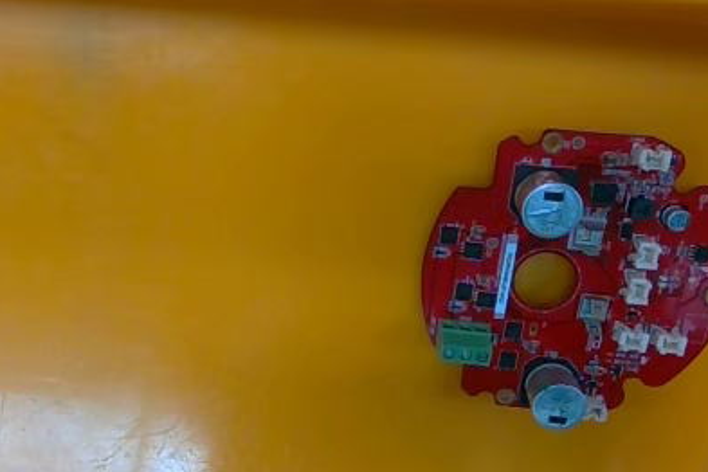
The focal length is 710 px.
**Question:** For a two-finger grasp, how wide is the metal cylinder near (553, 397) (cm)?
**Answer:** Approximately 1.5 cm.

